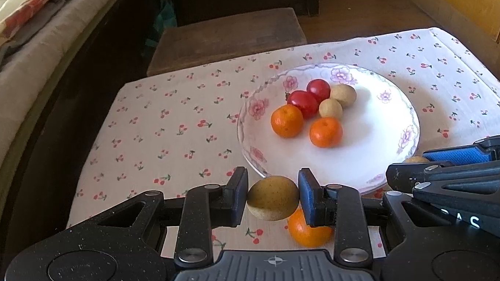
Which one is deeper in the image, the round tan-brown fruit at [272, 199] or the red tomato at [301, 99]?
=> I'd go with the red tomato.
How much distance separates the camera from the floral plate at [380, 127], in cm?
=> About 28.5 centimeters from the camera.
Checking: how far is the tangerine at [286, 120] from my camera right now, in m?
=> It's 0.277 meters away.
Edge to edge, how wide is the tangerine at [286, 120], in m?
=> 0.033 meters or so.
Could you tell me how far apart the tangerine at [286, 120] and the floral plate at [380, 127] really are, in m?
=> ~0.104 meters
